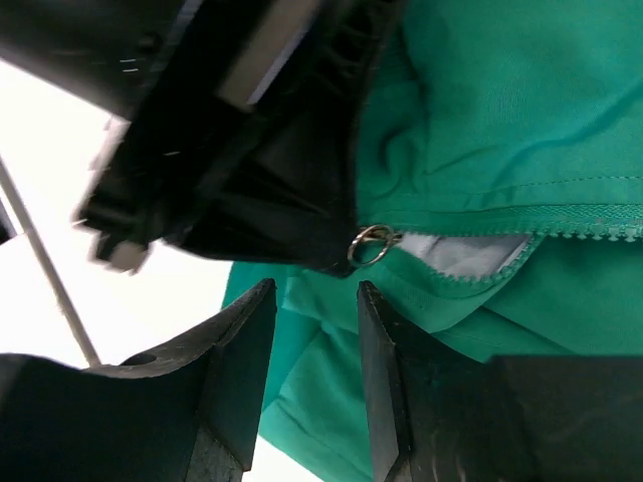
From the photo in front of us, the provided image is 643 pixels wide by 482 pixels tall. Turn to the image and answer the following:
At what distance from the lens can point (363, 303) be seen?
0.399 feet

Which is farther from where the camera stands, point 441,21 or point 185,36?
point 441,21

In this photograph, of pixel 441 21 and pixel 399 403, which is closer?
pixel 399 403

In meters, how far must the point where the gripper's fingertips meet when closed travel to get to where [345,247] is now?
0.02

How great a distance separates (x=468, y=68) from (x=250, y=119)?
7.6 centimetres

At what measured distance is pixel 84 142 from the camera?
23.2cm

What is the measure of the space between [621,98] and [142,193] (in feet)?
0.42

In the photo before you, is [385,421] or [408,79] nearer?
[385,421]

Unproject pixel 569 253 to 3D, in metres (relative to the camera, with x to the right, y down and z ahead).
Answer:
(0.089, 0.006, 0.146)

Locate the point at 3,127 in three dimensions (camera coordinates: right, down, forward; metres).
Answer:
(-0.212, -0.072, 0.252)

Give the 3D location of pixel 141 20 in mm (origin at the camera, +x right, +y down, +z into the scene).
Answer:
(-33, -38, 68)

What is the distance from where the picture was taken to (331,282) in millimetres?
168

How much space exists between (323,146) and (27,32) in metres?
0.07

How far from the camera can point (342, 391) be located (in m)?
0.16

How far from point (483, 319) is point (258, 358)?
0.308 ft

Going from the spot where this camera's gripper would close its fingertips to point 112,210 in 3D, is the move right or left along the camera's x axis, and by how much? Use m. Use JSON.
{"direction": "left", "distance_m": 0.041}

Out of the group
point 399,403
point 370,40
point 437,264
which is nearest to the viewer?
point 399,403

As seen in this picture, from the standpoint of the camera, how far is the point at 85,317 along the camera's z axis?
24.0cm

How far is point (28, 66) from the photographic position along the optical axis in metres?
0.07

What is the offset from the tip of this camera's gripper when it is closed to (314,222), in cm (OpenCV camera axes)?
(0.1, -2.4, -1.4)

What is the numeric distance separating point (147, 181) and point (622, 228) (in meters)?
0.12

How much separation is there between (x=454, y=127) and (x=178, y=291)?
16.5cm

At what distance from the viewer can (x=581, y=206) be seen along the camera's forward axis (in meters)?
0.11

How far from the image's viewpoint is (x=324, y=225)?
13.8cm

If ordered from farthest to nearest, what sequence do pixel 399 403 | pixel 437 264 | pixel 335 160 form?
pixel 437 264, pixel 335 160, pixel 399 403

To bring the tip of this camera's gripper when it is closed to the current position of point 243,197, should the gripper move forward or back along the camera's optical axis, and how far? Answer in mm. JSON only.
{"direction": "back", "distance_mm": 35}

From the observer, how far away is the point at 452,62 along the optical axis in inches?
5.00
